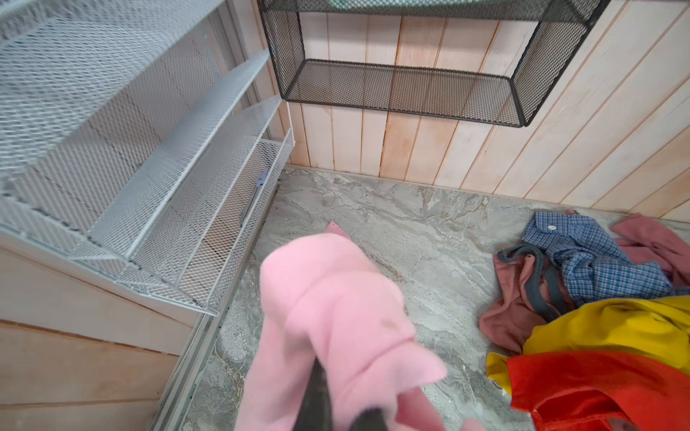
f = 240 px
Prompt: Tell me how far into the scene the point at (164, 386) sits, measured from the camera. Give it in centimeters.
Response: The point at (164, 386) sits about 43.2 cm away.

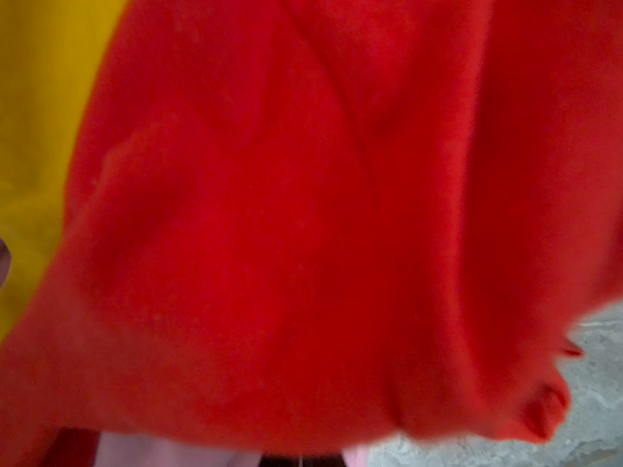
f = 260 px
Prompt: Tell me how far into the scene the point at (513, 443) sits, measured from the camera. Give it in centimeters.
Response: The point at (513, 443) sits about 16.4 cm away.

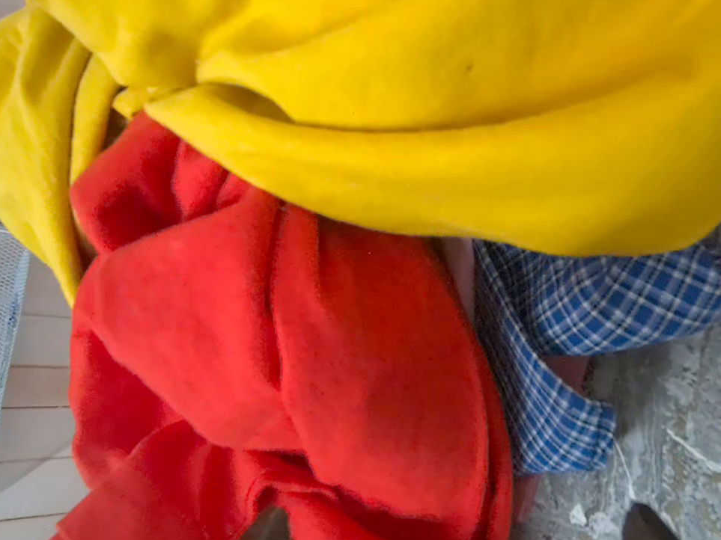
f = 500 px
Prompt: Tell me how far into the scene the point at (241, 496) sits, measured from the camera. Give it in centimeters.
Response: The point at (241, 496) sits about 16.1 cm away.

